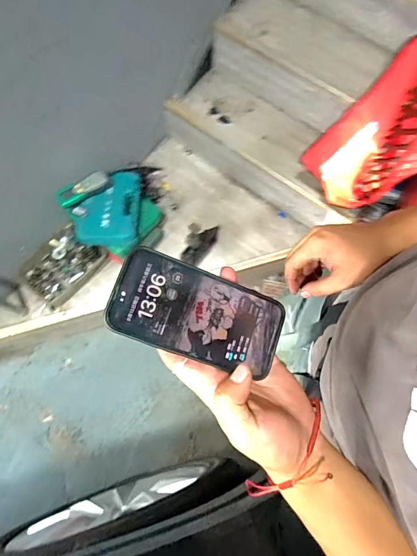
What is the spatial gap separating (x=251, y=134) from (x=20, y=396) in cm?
126.8

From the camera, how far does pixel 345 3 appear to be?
1198mm

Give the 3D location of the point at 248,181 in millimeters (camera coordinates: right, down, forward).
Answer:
(152, -373, 1384)

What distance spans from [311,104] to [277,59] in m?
0.19

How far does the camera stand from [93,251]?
4.090 ft

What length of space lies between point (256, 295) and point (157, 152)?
1.32m

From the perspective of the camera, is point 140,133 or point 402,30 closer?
point 402,30

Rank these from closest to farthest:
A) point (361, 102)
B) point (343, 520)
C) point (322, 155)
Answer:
point (343, 520) → point (361, 102) → point (322, 155)

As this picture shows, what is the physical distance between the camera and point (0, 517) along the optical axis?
1.14 meters

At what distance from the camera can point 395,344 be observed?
29.2 centimetres

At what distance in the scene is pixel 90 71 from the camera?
120.2 cm

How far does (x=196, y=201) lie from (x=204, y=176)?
0.384ft

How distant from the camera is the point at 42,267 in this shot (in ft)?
4.03

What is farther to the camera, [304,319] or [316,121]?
[316,121]

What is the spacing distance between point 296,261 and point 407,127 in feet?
1.61

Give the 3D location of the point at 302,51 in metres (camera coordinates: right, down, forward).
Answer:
(0.318, -0.766, 1.218)

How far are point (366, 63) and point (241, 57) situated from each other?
42.4 centimetres

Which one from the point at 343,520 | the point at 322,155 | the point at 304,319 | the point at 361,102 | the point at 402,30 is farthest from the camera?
the point at 402,30

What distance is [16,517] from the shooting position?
115.1 centimetres

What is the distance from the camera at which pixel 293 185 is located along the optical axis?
1223 millimetres

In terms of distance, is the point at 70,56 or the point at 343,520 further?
the point at 70,56

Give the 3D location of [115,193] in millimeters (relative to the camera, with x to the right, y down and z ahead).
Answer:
(-301, -274, 1156)

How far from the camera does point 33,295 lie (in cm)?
118.2
